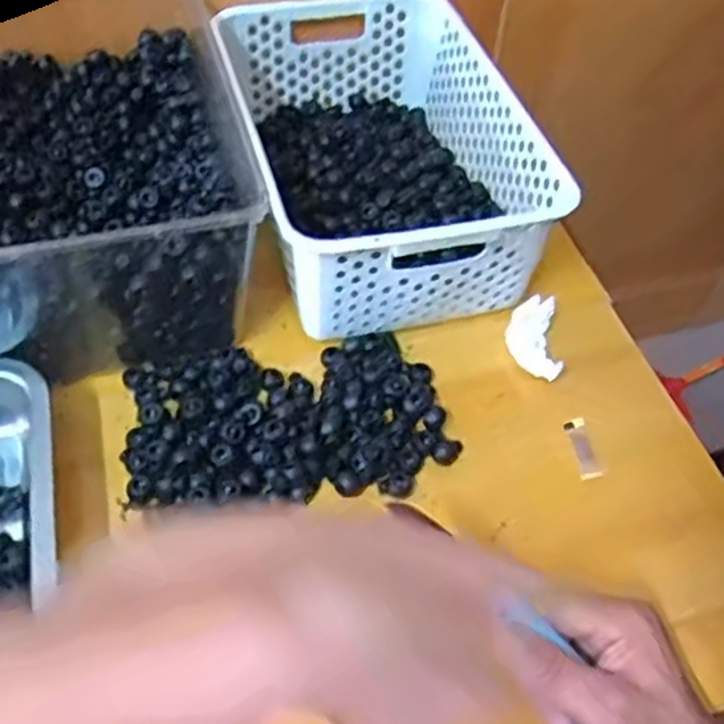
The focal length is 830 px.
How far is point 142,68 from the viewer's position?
0.663 meters

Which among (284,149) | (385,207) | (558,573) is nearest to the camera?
(558,573)

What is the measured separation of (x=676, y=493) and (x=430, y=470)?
0.161 metres

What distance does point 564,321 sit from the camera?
2.053 ft

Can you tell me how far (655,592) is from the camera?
0.514m

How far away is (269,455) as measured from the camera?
20.76 inches

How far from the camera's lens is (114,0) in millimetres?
675

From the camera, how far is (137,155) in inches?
26.24

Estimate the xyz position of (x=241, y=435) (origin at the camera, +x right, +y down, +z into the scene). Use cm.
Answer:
(-7.8, 4.8, 53.7)

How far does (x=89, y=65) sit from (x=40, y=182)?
126 millimetres

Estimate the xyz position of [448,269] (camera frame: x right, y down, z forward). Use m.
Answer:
(0.060, -0.064, 0.575)

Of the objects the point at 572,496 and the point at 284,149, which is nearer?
the point at 572,496

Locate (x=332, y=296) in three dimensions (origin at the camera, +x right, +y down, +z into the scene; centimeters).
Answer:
(-2.0, -4.5, 56.6)

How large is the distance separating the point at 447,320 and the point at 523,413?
0.092 m

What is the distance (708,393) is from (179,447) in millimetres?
1206

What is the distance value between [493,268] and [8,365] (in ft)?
1.083

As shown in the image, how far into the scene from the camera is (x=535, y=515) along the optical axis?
0.539 m

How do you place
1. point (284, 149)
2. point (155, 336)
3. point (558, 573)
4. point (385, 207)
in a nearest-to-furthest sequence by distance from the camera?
1. point (558, 573)
2. point (155, 336)
3. point (385, 207)
4. point (284, 149)

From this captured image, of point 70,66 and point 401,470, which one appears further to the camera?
point 70,66

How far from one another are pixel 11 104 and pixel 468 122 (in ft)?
1.198

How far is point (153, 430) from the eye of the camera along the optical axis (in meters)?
0.535

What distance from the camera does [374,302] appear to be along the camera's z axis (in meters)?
0.579

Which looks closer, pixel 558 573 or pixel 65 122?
pixel 558 573
